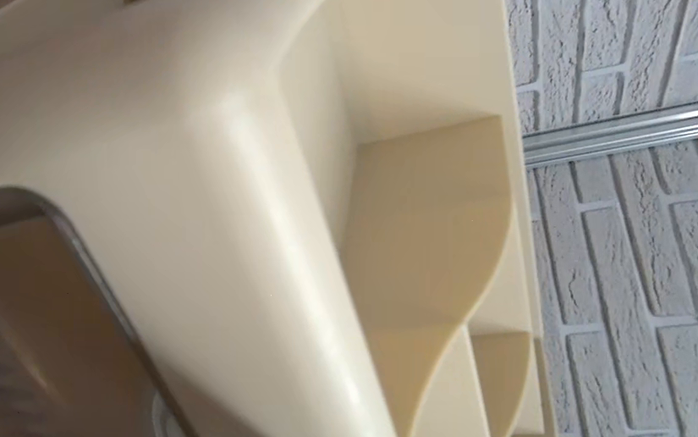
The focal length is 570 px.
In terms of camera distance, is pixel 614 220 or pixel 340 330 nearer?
pixel 340 330

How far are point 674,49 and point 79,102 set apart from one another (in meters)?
0.779

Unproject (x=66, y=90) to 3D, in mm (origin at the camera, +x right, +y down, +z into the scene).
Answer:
(-32, -13, 60)

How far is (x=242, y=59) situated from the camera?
2.36 inches

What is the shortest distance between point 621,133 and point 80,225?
0.849 m

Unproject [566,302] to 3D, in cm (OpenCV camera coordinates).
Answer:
(26.2, 10.0, 77.2)

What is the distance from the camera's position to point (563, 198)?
0.827 metres

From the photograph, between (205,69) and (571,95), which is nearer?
(205,69)

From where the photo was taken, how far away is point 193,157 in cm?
5.9

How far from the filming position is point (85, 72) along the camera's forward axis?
0.060 metres

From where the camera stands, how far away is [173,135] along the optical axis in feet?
0.191

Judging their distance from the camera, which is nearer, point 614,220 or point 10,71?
point 10,71

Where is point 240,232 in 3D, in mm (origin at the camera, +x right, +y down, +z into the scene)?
(-13, 2, 64)

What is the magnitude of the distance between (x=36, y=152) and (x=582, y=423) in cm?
75.2

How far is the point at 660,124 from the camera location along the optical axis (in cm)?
81.0

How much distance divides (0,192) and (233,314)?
32mm

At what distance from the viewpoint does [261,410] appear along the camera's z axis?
8.0 cm

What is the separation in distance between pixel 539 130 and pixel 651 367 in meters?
0.308

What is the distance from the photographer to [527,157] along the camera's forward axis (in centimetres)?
84.2

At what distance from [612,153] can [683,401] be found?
30.2 centimetres

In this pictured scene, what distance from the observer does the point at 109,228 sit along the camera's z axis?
65 millimetres
